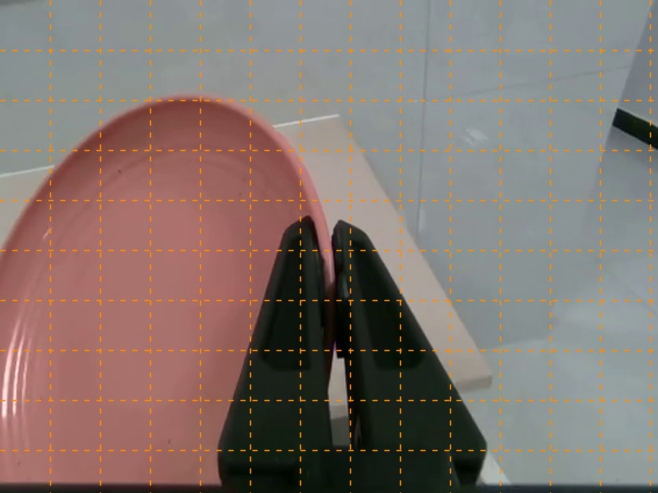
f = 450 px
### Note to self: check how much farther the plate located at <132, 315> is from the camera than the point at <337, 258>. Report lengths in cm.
roughly 5.4 centimetres

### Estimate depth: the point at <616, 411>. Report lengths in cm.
roughly 108.0 centimetres

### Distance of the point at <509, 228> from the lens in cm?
roughly 100.5 centimetres

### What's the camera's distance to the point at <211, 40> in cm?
roughly 65.4 centimetres

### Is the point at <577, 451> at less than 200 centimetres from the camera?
yes

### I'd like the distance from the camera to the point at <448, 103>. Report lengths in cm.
roughly 79.0 centimetres

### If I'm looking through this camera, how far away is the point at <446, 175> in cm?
roughly 88.4 centimetres

